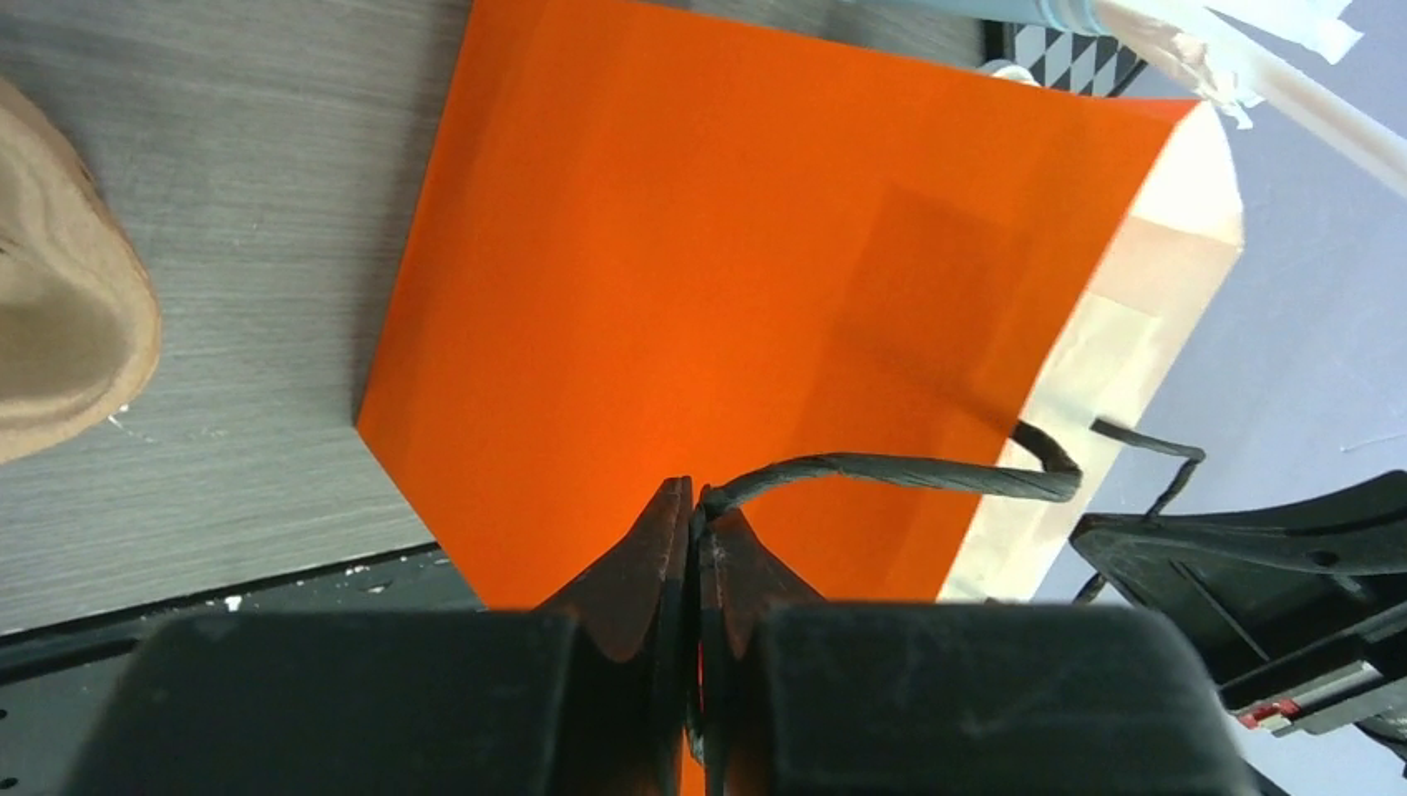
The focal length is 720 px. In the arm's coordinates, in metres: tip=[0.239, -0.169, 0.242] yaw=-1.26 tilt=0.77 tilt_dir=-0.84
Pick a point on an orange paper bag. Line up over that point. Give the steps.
Orange paper bag: pixel (764, 228)
Going straight down, the gripper lands at: (326, 215)
Offset right in the picture: about 0.052 m
Offset up in the picture: about 0.035 m
Picture right, in the arm's axes = (cos(yaw), sin(yaw)) = (cos(-1.26), sin(-1.26)) = (0.306, -0.952)
Picture up, in the arm's axes = (-sin(yaw), cos(yaw)) = (0.952, 0.306)
Move = offset right * picture right + offset up * picture up = 0.052 * (0.306, -0.952) + 0.035 * (0.952, 0.306) = (0.049, -0.039) m
New position = tip + move = (0.239, -0.169) + (0.049, -0.039) = (0.288, -0.208) m
Length of the move = sqrt(0.049^2 + (-0.039)^2) = 0.063 m
Lined up before moving (within 0.02 m)? 0.063 >= 0.02, so no
